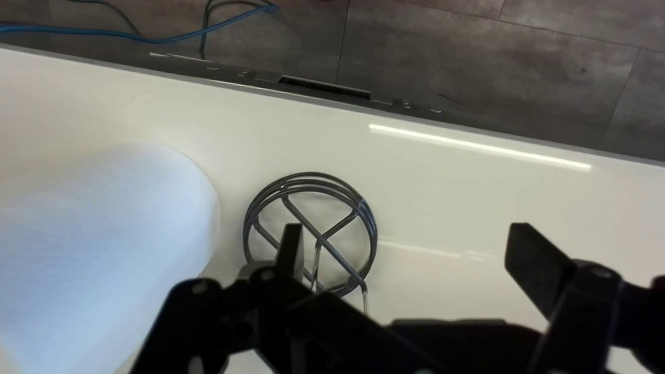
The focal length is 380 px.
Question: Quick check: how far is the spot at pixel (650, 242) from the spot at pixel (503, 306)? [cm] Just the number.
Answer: 19.3

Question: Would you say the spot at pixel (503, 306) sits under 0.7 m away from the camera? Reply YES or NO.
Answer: YES

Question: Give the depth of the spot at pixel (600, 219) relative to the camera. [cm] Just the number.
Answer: 46.3

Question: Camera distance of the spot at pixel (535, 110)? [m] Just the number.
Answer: 1.326

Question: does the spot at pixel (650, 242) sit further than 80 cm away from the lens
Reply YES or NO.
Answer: NO

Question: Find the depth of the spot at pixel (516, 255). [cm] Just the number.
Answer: 15.3

